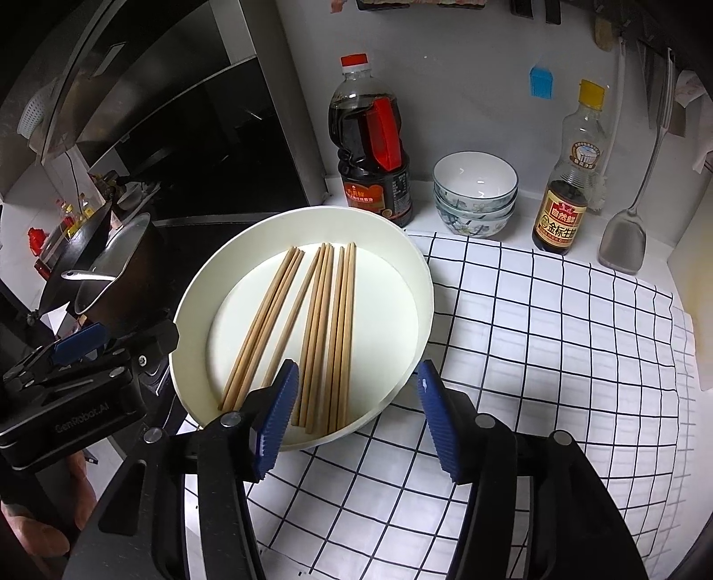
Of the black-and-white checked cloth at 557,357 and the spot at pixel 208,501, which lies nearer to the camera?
spot at pixel 208,501
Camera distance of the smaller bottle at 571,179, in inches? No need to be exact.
9
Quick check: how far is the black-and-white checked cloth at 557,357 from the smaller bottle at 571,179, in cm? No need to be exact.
22
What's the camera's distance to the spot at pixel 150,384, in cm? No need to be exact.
32
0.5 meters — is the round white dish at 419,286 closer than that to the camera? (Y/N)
Y.
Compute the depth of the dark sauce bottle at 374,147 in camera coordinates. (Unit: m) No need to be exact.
0.30
